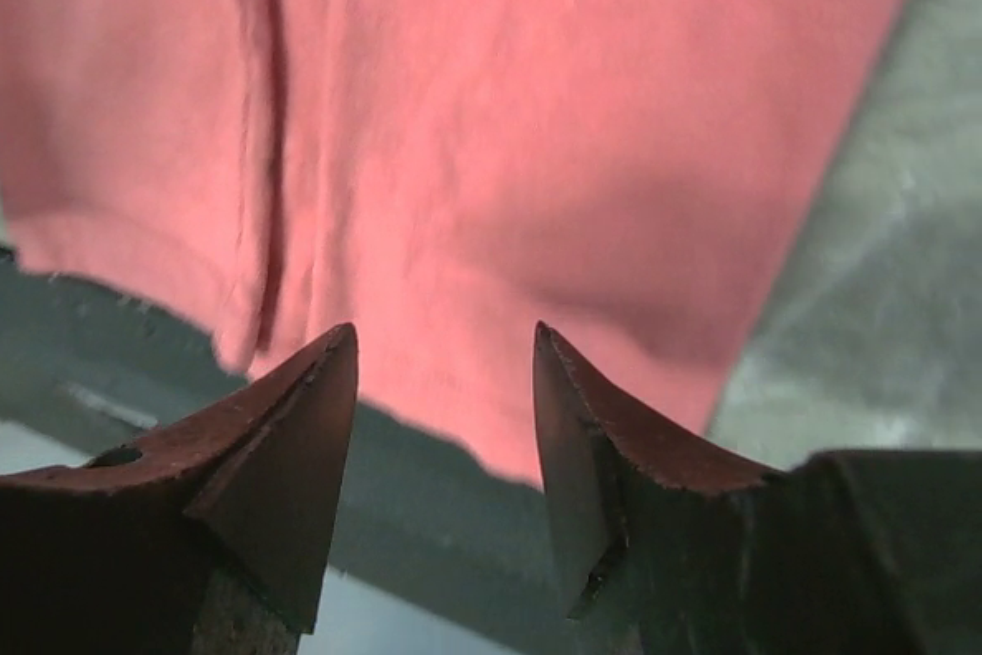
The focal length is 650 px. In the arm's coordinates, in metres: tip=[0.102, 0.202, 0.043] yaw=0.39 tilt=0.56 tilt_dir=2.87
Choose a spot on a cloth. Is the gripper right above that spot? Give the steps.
Cloth: pixel (443, 108)
Going straight down, the gripper lands at: (501, 273)
Gap right in the image ~ -0.016 m
Gap up in the image ~ 0.043 m
Image right, in the arm's axes = (cos(yaw), sin(yaw)) = (cos(0.39), sin(0.39)) = (0.925, 0.380)
Image up, in the arm's axes = (-sin(yaw), cos(yaw)) = (-0.380, 0.925)
Move = gap right * image right + gap up * image up = -0.016 * (0.925, 0.380) + 0.043 * (-0.380, 0.925) = (-0.031, 0.034) m
New position = tip + move = (0.102, 0.202) + (-0.031, 0.034) = (0.071, 0.236) m
Distance to move = sqrt((-0.031)**2 + 0.034**2) = 0.046 m
Lined up (within 0.02 m)? 0.046 >= 0.02, so no
